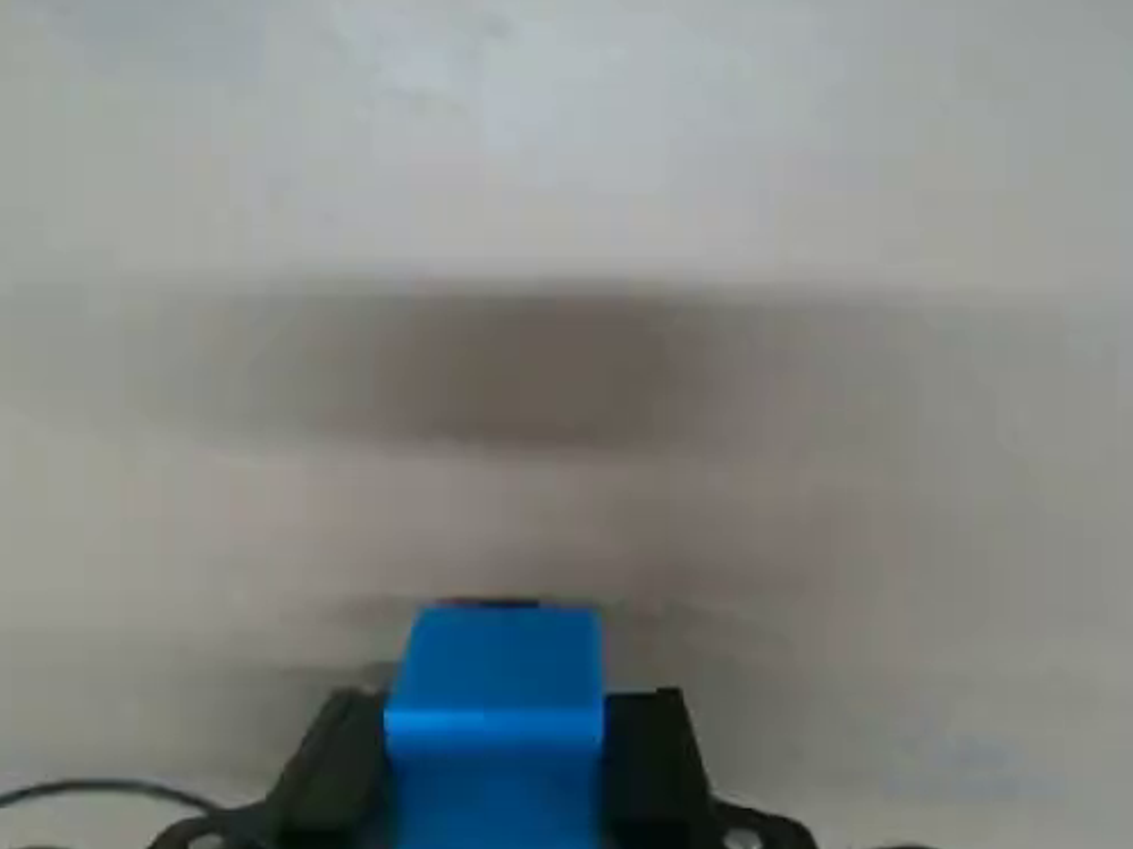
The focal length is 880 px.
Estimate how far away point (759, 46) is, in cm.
14.9
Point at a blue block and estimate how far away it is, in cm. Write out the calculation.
Position in the image: (493, 711)
Opposite edges: (387, 745), (600, 745)
Size in the image = 600 − 387 = 213 px
True size ≈ 3.0 cm
Distance from the camera = focal length × true size / size in the image = 880 × 3.0 / 213 = 12.4 cm
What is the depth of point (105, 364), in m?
0.163
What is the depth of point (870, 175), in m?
0.154
